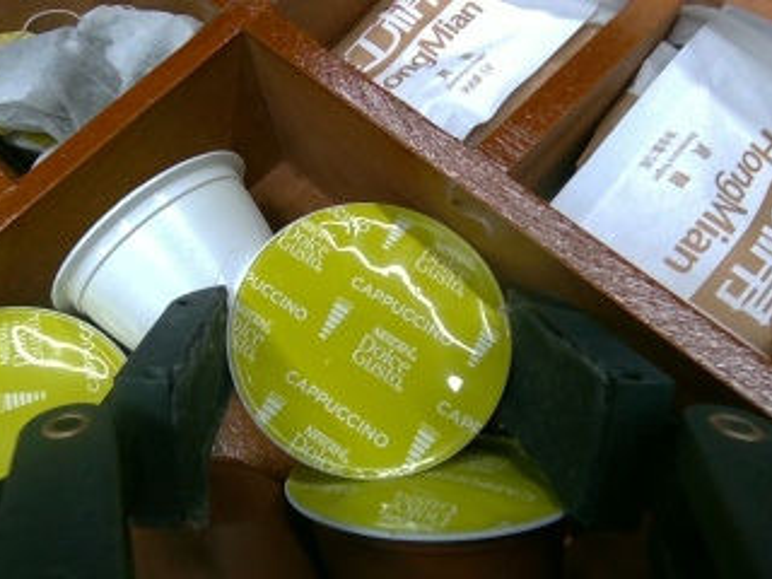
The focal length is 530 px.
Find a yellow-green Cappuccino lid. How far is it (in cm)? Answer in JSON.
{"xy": [370, 331], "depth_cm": 9.9}
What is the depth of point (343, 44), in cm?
13.0
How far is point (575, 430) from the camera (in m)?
0.068
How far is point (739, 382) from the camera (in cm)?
7.6
